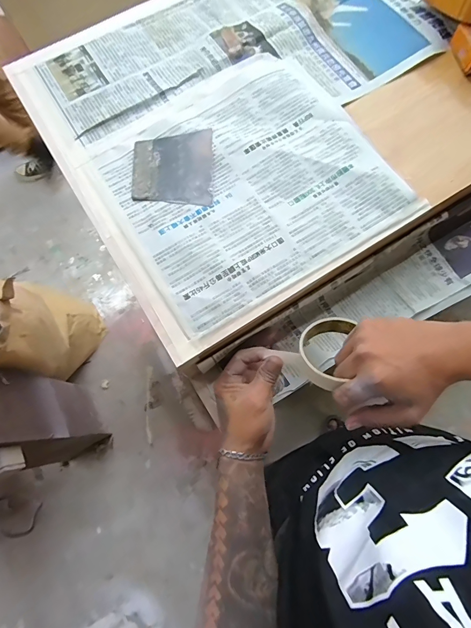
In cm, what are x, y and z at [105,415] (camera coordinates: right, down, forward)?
(-48.9, 38.0, 129.3)

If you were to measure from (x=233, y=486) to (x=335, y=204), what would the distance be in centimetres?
34.1

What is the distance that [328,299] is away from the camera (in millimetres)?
486

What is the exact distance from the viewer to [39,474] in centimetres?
122.7

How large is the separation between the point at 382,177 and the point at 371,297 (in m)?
0.156

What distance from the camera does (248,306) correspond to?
38.0cm

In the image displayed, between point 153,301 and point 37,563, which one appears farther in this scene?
point 37,563

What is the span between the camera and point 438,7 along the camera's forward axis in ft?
1.584

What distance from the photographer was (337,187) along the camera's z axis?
16.56 inches

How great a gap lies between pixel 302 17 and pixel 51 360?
953 millimetres

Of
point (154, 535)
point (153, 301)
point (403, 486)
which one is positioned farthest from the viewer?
point (154, 535)

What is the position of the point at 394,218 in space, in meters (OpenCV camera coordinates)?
(0.188, -0.113, 0.407)

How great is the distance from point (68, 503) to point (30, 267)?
1015 millimetres

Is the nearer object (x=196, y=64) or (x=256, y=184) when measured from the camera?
(x=256, y=184)

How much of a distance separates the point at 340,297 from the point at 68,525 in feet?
4.170

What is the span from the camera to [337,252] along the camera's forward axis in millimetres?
398

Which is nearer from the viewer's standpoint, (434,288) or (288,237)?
(288,237)

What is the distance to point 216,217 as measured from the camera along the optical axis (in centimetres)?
41.6

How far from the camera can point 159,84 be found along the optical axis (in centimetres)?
48.4

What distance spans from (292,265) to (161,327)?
16.3cm

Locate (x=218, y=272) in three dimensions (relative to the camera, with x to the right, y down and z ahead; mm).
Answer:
(-19, -47, 392)

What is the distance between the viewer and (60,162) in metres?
0.445

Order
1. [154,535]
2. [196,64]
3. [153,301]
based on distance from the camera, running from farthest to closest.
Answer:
[154,535]
[196,64]
[153,301]
